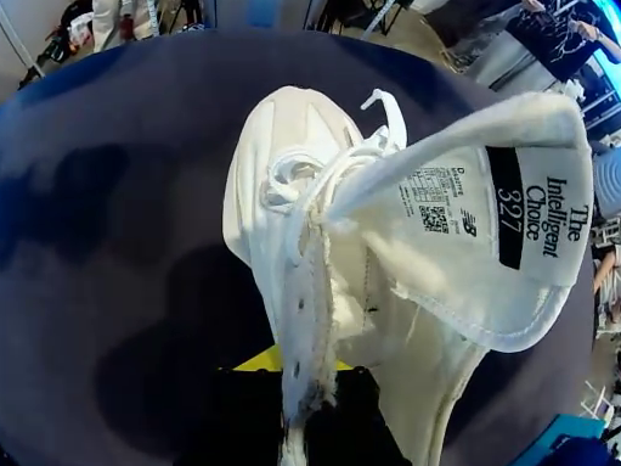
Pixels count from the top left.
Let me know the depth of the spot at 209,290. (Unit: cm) about 16.4cm
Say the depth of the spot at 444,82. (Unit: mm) about 288mm
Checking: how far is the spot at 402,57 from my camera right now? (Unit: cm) about 27.9cm
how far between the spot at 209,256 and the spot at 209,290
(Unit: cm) about 2.4cm
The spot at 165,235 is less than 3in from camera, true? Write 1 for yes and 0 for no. 0
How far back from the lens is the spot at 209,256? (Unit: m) about 0.170m
